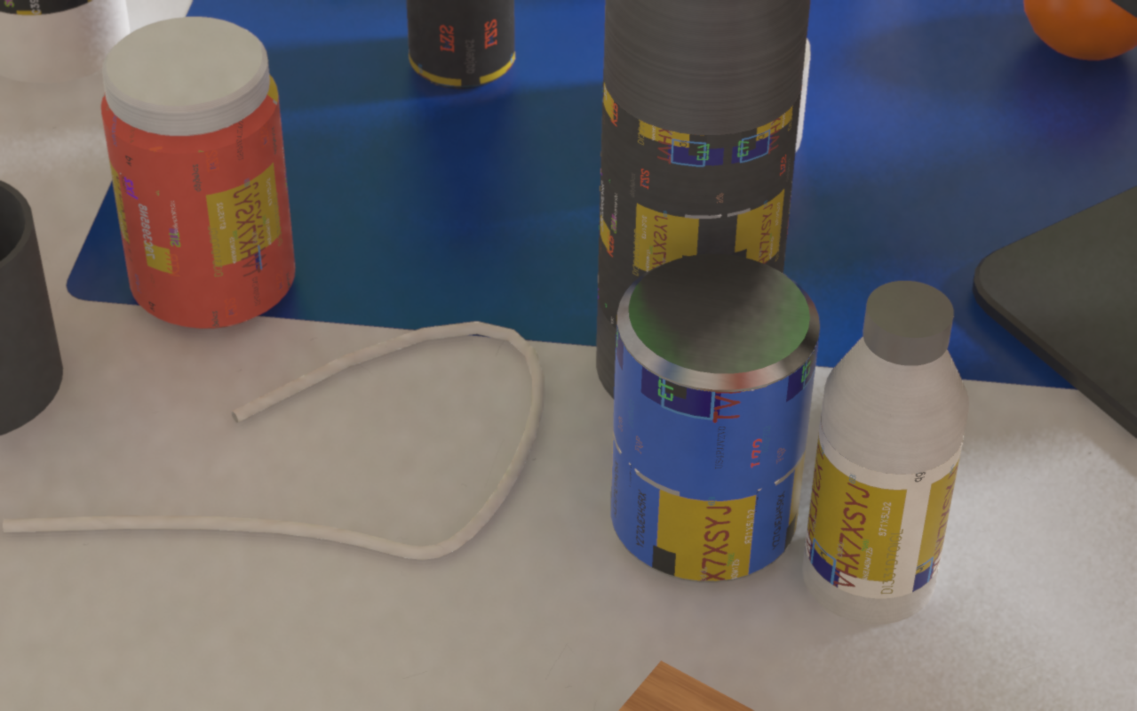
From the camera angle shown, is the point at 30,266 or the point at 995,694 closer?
the point at 995,694

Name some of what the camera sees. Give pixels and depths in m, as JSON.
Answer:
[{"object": "bottle", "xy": [886, 460], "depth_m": 0.766}]

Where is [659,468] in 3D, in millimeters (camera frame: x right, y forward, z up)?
(34, 801, -42)

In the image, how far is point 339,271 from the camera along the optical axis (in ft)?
3.191

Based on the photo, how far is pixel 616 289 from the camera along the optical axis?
2.863 ft

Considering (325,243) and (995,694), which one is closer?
(995,694)

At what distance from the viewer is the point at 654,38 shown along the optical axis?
2.560ft

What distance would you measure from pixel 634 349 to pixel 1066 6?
0.397 metres

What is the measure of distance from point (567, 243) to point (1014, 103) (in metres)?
0.247

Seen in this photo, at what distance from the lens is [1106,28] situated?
1062mm

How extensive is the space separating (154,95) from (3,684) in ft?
0.782

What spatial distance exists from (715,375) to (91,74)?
1.490 feet

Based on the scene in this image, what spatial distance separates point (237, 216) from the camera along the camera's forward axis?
35.47 inches

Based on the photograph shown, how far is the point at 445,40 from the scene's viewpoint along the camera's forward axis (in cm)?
105.2

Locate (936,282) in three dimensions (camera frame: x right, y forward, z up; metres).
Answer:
(0.165, 0.972, 0.033)

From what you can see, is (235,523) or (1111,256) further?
(1111,256)

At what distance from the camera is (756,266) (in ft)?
2.653

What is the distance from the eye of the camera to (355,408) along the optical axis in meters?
0.909
